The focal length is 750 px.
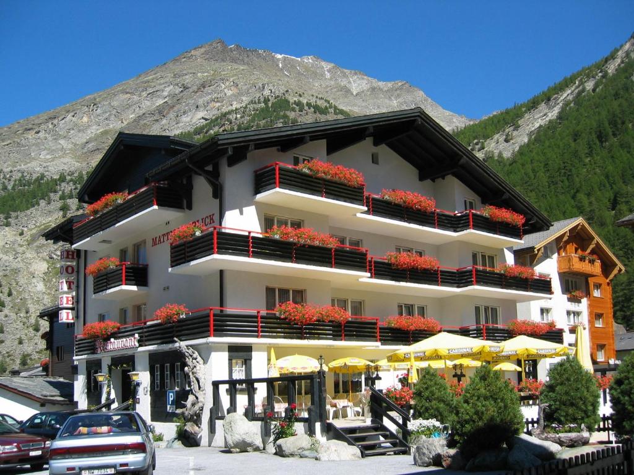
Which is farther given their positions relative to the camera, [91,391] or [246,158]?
[91,391]

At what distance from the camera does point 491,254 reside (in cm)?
3906

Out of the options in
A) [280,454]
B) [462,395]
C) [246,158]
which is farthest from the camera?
[246,158]

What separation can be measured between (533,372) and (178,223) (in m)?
21.5

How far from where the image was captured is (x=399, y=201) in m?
33.5

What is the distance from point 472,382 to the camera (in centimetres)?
1700

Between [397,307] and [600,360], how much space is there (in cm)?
2755

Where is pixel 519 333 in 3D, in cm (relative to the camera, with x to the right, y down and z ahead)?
(977, 462, 3644)

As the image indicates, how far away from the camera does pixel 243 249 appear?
26.9 m

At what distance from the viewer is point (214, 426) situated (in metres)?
25.1

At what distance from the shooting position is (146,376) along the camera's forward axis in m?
29.8

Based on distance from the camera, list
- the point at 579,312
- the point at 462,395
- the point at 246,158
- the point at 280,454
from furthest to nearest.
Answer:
1. the point at 579,312
2. the point at 246,158
3. the point at 280,454
4. the point at 462,395

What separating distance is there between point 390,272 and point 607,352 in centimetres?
3051

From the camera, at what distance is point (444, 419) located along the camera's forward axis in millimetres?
22109

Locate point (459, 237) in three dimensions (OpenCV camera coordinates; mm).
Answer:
(6877, 15, 36344)

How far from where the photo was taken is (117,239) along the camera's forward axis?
112ft

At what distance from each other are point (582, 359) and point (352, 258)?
945 centimetres

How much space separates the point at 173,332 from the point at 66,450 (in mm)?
13265

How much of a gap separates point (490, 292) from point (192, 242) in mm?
16043

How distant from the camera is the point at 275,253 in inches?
1093

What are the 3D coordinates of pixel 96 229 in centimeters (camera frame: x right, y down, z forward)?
(-990, -35, 3391)

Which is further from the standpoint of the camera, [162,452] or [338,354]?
[338,354]
